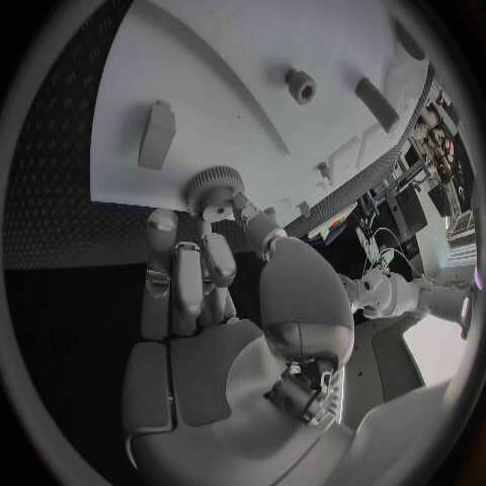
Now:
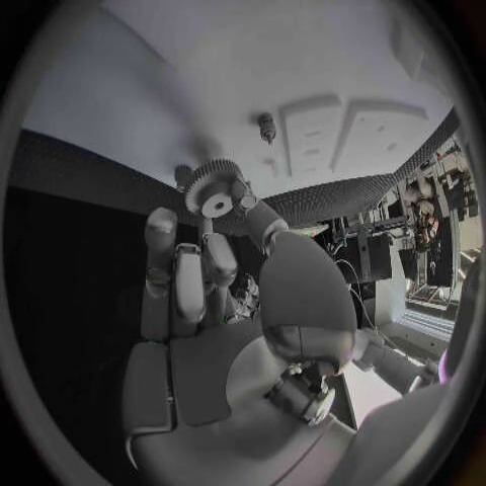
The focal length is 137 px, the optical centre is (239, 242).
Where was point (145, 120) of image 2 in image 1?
[256, 191]
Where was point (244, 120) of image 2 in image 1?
[309, 173]
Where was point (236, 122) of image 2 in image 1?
[305, 175]
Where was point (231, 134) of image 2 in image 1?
[300, 182]
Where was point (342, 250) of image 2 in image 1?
[377, 219]
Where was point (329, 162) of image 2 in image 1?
[353, 167]
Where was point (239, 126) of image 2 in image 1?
[306, 176]
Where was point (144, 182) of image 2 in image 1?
[234, 231]
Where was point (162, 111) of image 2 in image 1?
[268, 184]
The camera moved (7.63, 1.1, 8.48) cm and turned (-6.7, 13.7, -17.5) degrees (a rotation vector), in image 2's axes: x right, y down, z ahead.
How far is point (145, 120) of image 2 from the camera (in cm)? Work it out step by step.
Match in image 1: (256, 191)
Lens distortion: too large to triangulate
Estimated depth ≈ 7.8 cm
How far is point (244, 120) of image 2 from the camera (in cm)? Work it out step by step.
Match in image 1: (309, 173)
Lens distortion: too large to triangulate
Estimated depth ≈ 10.0 cm
